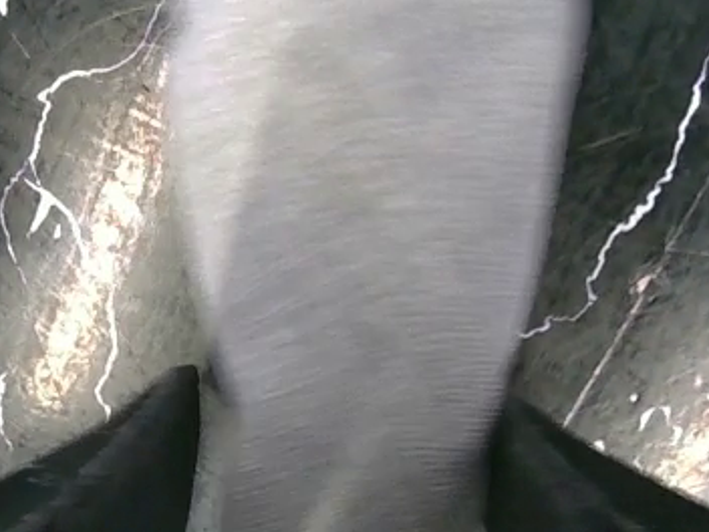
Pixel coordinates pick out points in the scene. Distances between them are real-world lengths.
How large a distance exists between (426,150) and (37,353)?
88 mm

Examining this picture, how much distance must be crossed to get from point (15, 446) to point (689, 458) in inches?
5.40

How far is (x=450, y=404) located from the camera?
14.9 centimetres

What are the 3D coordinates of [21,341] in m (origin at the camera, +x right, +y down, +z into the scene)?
(-0.068, 0.015, 0.159)

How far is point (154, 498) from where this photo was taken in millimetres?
114

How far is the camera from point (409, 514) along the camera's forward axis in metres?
0.153

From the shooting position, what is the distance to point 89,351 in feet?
0.518

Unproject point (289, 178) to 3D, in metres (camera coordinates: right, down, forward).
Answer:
(-0.012, -0.016, 0.142)

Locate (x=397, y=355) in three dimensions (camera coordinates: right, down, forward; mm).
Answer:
(8, 17, 147)

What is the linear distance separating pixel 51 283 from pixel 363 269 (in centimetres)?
6.3

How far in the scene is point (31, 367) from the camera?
160 millimetres

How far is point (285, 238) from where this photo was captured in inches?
5.70

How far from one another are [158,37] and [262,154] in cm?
2.9

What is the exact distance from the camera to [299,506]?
0.503 feet

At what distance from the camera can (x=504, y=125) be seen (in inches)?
5.49

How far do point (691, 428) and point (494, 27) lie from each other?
0.084 m

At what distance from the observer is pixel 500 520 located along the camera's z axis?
0.126 m

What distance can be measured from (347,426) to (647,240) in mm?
65
